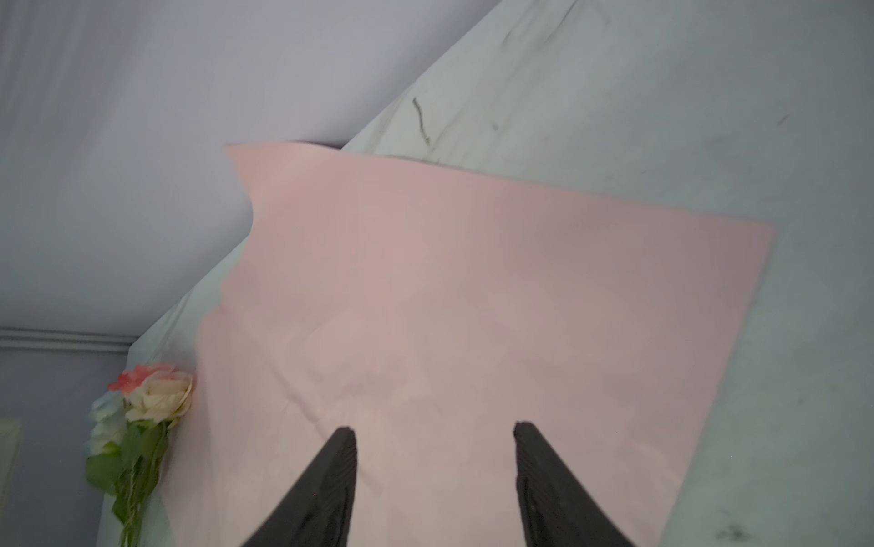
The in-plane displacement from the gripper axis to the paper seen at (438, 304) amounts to 0.9 cm to the right and 5.9 cm down.
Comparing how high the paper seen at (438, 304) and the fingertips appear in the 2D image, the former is higher.
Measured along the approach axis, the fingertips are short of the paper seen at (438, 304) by 15.8 cm.
